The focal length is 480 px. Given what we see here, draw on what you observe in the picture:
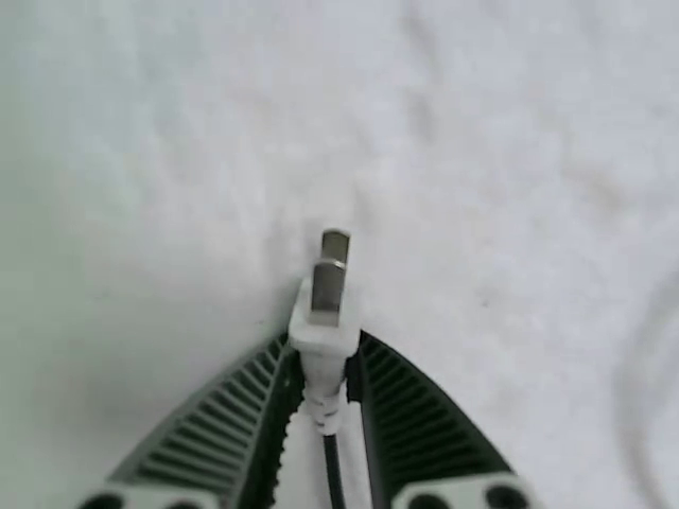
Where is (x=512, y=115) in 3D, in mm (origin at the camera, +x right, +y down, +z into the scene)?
(60, -44, 159)

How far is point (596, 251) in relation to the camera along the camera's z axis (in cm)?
16.3

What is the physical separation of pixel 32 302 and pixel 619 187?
0.19 metres

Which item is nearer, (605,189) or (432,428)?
(432,428)

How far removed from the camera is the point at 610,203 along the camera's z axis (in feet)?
0.53

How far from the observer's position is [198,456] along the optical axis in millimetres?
83

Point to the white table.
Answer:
(509, 158)

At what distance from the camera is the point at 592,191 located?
16.2cm

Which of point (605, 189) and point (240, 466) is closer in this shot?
point (240, 466)

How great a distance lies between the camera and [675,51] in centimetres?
15.0

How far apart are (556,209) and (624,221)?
0.89 inches

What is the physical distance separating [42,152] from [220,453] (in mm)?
102

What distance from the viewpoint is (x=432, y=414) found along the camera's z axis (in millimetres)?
93

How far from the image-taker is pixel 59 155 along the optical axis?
138mm

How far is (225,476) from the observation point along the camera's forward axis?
0.08 metres

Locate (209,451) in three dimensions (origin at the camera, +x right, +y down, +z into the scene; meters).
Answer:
(-0.021, 0.035, 0.084)

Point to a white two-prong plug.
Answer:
(327, 308)
